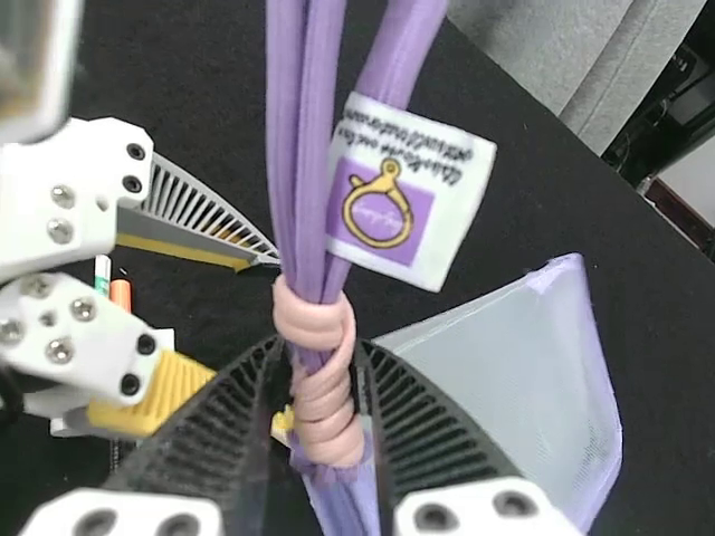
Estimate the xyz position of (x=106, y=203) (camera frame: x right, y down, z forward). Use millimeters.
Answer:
(-60, -15, 125)

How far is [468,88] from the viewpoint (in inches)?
15.89

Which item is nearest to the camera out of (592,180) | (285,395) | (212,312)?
(285,395)

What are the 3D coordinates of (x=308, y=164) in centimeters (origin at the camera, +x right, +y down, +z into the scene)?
(-0.7, -1.7, 8.8)

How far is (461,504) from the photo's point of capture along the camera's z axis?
0.241 ft

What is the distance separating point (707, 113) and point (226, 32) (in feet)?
4.226

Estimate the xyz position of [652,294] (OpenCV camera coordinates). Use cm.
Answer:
(21.8, 2.2, 36.7)

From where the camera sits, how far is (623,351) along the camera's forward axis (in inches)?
13.21

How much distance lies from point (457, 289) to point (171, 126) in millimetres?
199

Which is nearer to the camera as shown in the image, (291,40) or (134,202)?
(291,40)

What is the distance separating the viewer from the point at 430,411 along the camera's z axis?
94mm

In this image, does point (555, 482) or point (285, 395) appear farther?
point (555, 482)

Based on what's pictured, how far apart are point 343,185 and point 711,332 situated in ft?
1.277

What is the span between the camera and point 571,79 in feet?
1.817

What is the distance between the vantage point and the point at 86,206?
0.373ft

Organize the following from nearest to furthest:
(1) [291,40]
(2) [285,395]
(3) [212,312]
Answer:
(1) [291,40] → (2) [285,395] → (3) [212,312]

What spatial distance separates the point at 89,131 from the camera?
0.427ft

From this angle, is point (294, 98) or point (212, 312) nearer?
point (294, 98)

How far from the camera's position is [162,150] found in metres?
0.294

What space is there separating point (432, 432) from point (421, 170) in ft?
0.152

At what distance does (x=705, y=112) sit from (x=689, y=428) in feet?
3.872

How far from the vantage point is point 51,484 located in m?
0.208

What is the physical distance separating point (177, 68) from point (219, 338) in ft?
0.592
